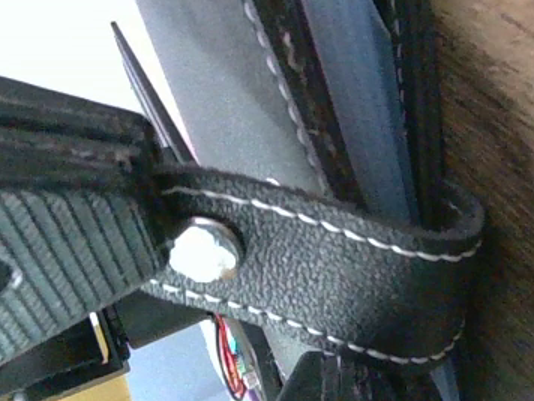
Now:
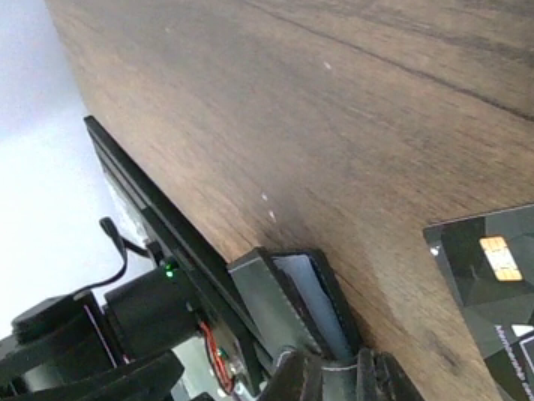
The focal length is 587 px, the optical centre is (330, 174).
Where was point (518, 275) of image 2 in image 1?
out of view
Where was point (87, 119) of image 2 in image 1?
[113, 24]
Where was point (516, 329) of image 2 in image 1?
out of view
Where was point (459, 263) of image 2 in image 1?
out of view
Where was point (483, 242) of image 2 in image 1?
out of view
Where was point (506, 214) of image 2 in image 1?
out of view
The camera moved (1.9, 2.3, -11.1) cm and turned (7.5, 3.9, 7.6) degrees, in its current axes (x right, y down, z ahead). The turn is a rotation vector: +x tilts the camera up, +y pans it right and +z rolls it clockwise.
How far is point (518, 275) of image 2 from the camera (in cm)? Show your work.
Same point in image 1: out of view, so can't triangulate
Depth by eye ≈ 13.3 cm
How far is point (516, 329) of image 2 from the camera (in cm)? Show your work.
Same point in image 1: out of view, so can't triangulate
Depth by eye ≈ 14.2 cm
